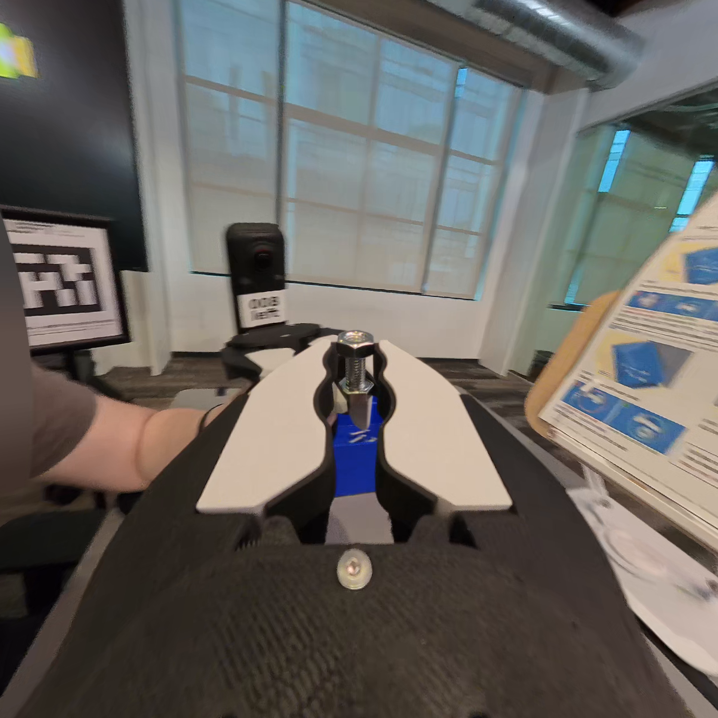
[request] Quick one: the spot at (404,255) nearer the lens than the spot at (678,277)? Answer yes or no.
[reply] no
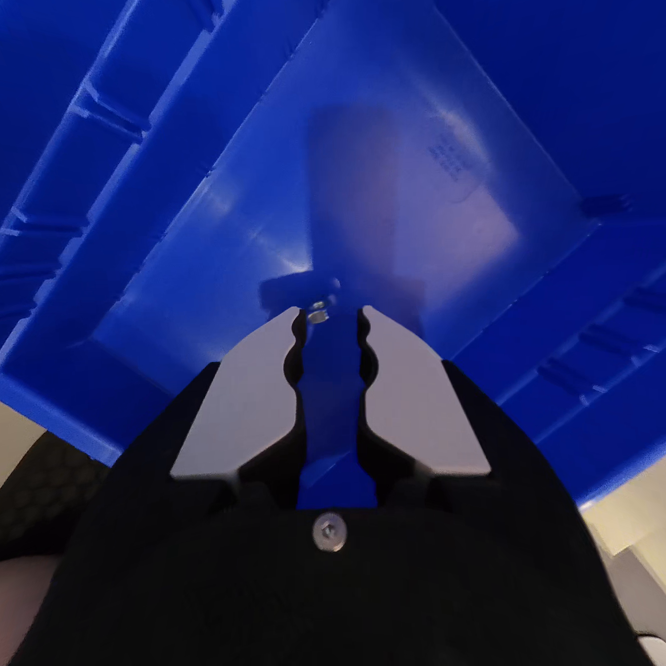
[request] Quick one: the spot at (128,416) nearer the lens than the spot at (452,479)? Answer yes or no.
[reply] no
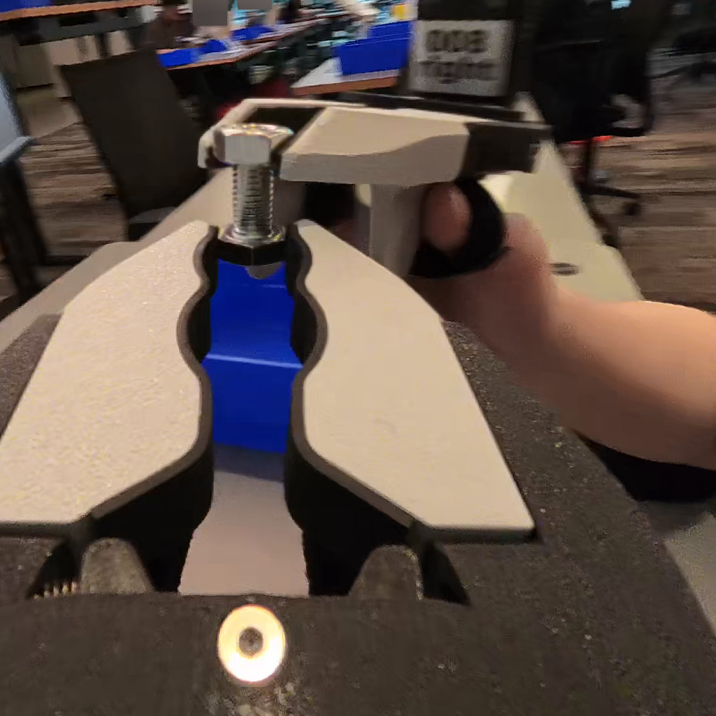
[request] Quick one: the spot at (405,560) nearer the lens than the spot at (400,193)? Answer yes or no.
[reply] yes
